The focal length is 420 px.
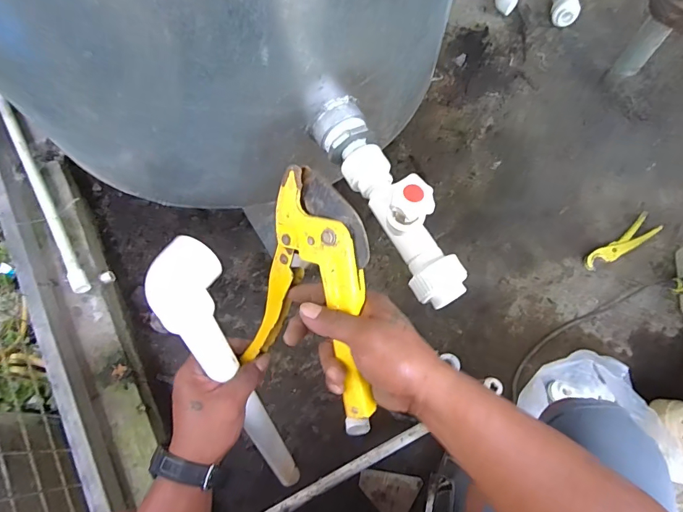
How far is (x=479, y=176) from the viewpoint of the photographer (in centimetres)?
96.0

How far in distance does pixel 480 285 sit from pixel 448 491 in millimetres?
400

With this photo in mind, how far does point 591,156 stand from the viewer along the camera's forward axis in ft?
3.225

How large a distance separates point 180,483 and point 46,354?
0.449m

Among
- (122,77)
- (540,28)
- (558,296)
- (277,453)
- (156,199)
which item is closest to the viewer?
(122,77)

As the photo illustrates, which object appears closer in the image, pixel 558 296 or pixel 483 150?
pixel 558 296

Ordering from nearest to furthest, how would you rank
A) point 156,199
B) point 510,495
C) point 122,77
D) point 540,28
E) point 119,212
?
1. point 510,495
2. point 122,77
3. point 156,199
4. point 119,212
5. point 540,28

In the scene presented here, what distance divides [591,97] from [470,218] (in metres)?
0.454

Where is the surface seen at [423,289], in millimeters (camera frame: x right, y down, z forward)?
(95, 39, 482)

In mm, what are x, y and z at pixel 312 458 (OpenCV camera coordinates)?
(-53, 377, 772)

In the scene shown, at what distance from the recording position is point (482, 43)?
108.8 centimetres

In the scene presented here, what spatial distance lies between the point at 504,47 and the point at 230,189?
2.730 ft

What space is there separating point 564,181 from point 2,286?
1.401 meters

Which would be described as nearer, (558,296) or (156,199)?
(156,199)

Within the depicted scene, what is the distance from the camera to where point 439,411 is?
318 millimetres

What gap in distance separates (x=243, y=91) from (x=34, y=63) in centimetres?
20.1

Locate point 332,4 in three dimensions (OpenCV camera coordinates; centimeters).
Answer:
(-0.7, -23.7, 41.3)

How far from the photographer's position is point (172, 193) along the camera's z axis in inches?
25.60

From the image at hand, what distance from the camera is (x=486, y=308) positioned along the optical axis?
86.0 centimetres

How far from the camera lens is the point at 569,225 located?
36.36 inches

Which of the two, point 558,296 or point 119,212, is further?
point 119,212

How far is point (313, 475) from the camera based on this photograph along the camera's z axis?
29.87 inches

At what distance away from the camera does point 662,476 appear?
1.265ft
